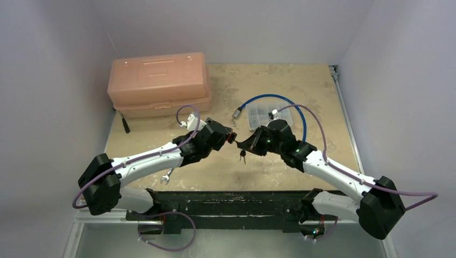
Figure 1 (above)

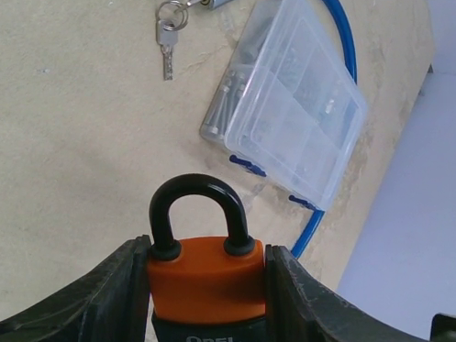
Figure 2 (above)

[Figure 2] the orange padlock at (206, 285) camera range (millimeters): 131
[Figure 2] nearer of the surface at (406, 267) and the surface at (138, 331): surface at (138, 331)
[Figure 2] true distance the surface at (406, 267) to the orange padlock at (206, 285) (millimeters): 628
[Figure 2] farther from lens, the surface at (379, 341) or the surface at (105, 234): surface at (105, 234)
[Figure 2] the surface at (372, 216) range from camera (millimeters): 731
